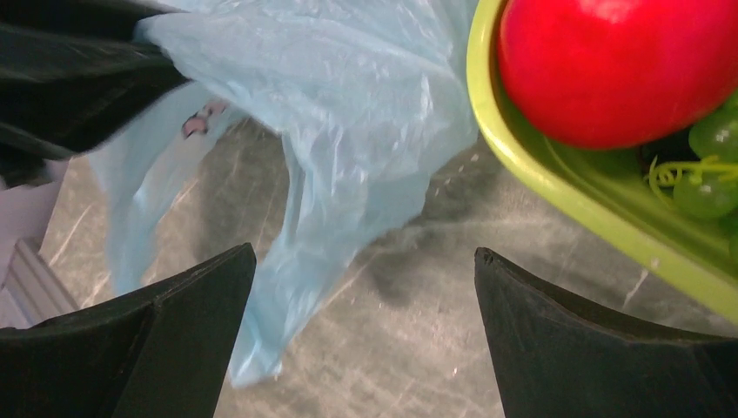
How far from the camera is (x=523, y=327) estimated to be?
0.099m

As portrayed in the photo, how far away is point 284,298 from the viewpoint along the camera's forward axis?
18.0cm

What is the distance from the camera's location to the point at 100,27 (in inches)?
6.08

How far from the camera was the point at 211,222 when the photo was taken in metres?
0.313

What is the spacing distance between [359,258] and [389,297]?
32 mm

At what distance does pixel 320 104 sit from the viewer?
0.149m

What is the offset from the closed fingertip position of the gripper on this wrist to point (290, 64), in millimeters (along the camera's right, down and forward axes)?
(-28, -75, 0)

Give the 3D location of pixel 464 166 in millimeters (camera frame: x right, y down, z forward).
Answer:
(52, -24, 220)

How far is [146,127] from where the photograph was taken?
21.4 cm

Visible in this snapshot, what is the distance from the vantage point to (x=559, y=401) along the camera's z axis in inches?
3.14

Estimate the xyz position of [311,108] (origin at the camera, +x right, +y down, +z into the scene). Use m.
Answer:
(-0.026, -0.039, 0.149)

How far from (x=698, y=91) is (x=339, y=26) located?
0.120 metres

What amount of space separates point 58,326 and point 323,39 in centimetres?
12.5

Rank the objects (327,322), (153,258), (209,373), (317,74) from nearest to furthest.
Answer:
(209,373) → (317,74) → (327,322) → (153,258)

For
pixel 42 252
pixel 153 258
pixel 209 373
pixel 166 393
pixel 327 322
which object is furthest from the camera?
pixel 42 252

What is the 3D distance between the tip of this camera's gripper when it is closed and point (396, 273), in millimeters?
92

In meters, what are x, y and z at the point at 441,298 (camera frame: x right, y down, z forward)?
(0.039, 0.054, 0.223)

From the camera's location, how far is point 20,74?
13.3cm

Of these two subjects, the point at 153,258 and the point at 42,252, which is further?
the point at 42,252

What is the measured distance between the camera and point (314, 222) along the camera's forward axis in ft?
0.526

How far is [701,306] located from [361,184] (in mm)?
163

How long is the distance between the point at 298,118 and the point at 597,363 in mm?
126

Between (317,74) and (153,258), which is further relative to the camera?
(153,258)

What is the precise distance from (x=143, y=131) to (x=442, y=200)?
17.8cm

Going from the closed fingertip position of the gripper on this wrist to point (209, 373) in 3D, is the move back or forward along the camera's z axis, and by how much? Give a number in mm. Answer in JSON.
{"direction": "back", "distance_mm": 37}

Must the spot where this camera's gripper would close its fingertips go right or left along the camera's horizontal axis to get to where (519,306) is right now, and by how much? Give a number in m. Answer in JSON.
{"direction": "right", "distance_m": 0.045}

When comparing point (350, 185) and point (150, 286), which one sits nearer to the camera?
point (150, 286)
